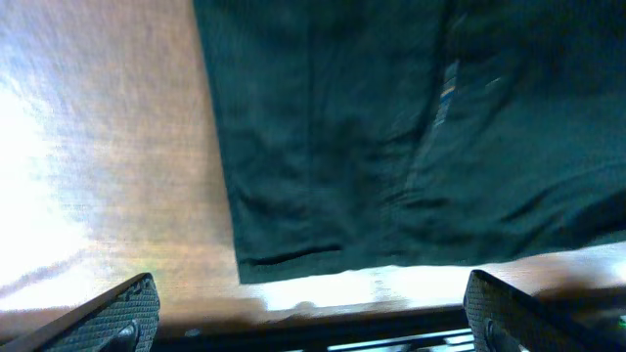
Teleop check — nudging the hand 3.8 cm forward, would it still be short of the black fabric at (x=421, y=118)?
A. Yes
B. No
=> A
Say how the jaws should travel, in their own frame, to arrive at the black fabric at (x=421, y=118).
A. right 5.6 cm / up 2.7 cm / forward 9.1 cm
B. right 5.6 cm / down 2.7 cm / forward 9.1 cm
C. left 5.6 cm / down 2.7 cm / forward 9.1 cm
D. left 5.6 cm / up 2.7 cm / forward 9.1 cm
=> A
